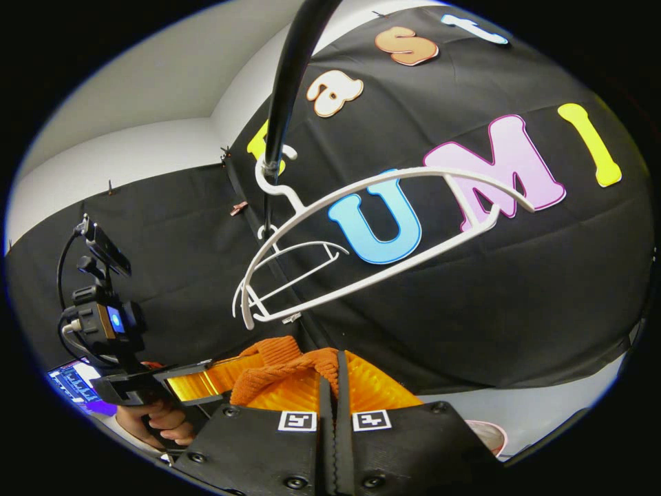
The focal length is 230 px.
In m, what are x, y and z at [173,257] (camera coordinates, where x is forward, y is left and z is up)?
(0.871, 0.760, -0.049)

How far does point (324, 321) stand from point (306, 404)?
3.383 feet

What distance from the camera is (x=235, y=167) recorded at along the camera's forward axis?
3.504 ft

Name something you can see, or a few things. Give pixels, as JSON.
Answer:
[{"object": "garment", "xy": [275, 372]}, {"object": "pale floor", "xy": [537, 406]}]

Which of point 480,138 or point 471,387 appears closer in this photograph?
point 480,138

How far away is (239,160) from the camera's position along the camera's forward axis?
1.029 metres

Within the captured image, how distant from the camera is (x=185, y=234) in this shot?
930 mm

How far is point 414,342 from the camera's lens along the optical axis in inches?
30.68

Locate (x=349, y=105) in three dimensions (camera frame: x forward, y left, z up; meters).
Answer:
(0.620, -0.065, 0.573)

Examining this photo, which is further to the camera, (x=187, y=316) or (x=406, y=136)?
(x=187, y=316)

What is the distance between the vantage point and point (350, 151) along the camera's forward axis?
68.9 cm

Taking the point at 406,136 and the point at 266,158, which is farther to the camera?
the point at 406,136

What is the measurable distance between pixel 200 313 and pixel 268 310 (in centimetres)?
34.9

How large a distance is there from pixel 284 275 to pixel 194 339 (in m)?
0.598

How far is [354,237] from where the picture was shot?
2.595ft

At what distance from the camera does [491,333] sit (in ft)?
1.836

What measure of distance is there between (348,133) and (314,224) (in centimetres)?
42.6

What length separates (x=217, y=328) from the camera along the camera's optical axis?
899 mm
